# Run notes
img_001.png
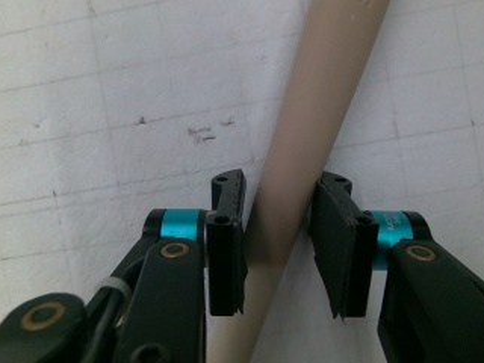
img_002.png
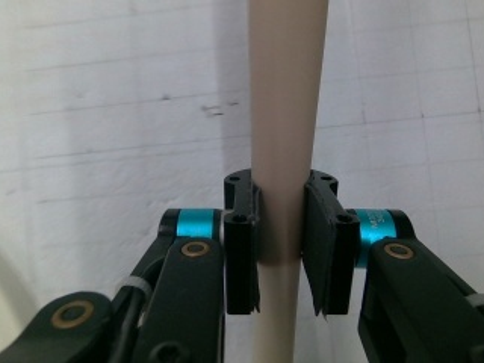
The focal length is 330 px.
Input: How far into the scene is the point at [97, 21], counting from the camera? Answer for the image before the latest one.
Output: Looks like 11.4 cm.
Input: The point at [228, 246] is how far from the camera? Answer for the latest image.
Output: Somewhere near 7.2 cm.
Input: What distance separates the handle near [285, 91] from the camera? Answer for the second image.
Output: Close to 7.6 cm.
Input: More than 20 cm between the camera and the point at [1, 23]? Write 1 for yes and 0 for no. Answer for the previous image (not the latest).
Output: 0
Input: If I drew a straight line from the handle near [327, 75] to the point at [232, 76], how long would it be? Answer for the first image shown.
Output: My estimate is 4.0 cm.
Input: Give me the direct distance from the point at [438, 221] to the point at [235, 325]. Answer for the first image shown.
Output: 7.4 cm or so.
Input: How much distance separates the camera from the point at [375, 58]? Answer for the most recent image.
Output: Maybe 13.9 cm.
